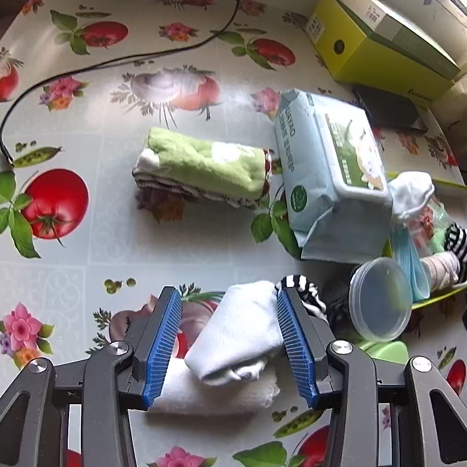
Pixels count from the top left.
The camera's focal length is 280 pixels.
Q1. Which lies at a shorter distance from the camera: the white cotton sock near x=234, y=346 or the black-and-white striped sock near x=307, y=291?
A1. The white cotton sock

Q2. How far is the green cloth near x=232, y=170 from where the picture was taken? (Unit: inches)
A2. 8.7 in

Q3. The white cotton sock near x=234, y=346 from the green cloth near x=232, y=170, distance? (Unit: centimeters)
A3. 13.3 cm

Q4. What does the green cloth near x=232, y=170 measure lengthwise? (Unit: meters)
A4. 0.091 m

